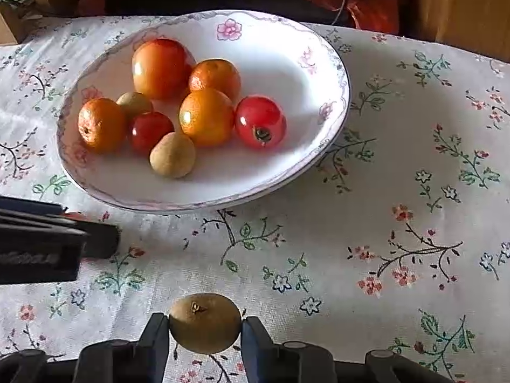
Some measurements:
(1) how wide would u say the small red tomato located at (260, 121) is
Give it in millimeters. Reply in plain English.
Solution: In reality, the small red tomato located at (260, 121) is 28 millimetres wide.
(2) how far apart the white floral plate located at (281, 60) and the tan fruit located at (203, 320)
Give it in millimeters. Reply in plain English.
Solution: The straight-line distance between the white floral plate located at (281, 60) and the tan fruit located at (203, 320) is 199 millimetres.
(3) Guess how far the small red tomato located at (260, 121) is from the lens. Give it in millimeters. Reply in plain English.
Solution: The distance from the camera to the small red tomato located at (260, 121) comes out to 209 millimetres.
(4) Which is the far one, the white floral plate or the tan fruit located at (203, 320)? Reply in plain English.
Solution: Out of the white floral plate and the tan fruit located at (203, 320), the one further from the camera is the white floral plate.
